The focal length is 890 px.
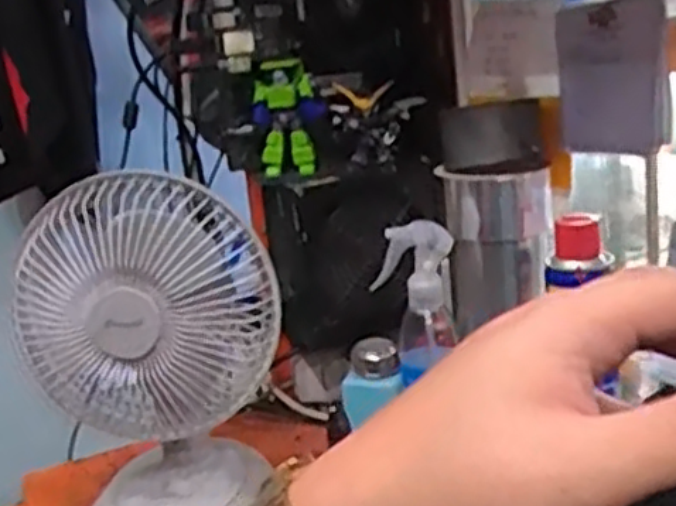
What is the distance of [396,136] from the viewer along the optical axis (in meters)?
0.818

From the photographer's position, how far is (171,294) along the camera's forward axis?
644 millimetres

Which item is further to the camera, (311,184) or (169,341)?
(311,184)

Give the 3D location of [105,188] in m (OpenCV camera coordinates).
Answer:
(-0.169, -0.047, 0.648)

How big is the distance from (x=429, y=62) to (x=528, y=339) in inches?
23.86

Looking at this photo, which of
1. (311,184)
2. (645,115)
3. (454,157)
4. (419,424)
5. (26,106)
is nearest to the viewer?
(419,424)

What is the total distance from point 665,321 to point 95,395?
0.502 meters

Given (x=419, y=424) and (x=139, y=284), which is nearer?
(x=419, y=424)

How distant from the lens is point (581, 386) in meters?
0.275

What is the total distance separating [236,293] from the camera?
0.651m

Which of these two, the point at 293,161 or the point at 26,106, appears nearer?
the point at 293,161

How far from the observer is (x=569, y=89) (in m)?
0.696

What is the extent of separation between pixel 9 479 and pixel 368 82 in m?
0.896

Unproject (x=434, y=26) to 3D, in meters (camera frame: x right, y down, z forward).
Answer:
(0.092, -0.216, 0.842)

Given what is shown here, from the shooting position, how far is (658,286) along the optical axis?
0.933ft

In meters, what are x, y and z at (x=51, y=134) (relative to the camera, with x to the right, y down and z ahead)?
(-0.395, -0.163, 1.224)

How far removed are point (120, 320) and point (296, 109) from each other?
10.85 inches

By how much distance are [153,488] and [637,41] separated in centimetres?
49.8

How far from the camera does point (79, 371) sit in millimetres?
664

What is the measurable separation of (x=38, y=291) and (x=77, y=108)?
63.5 centimetres

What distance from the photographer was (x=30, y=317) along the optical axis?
0.663 meters

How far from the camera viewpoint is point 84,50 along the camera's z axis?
1.268 meters

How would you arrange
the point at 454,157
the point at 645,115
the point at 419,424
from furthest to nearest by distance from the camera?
the point at 454,157
the point at 645,115
the point at 419,424
